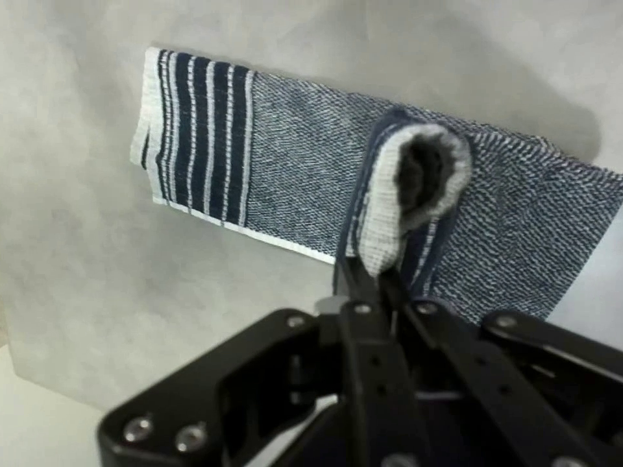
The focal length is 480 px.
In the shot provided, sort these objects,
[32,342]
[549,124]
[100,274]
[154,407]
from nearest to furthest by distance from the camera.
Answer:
1. [154,407]
2. [549,124]
3. [100,274]
4. [32,342]

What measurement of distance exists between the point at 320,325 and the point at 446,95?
30.6cm

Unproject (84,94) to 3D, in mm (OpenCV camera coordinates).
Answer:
(-243, -149, 497)

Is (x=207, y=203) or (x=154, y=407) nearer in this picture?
(x=154, y=407)

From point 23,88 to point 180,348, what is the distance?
1.165 feet

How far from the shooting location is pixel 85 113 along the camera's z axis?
507mm

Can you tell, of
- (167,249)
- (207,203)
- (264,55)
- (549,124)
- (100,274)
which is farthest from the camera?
(100,274)

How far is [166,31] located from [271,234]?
21.7 centimetres

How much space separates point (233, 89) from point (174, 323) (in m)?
0.298

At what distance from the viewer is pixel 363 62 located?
15.47 inches

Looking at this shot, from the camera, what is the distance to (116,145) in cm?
50.8

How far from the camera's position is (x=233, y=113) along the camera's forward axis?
1.457ft

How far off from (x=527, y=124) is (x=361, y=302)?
0.300 m

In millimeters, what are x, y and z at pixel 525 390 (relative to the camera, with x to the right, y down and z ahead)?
(40, 29, 91)

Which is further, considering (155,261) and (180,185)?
(155,261)

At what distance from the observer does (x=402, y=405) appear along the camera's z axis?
0.085 m

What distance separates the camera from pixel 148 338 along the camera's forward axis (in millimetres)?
601

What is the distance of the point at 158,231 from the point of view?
0.533m

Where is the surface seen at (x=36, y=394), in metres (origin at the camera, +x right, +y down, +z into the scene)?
(-0.442, 0.259, 0.739)

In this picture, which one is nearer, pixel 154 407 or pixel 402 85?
pixel 154 407

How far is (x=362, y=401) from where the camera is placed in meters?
0.086

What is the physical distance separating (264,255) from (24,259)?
37.1 cm

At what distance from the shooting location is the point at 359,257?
16.3 cm
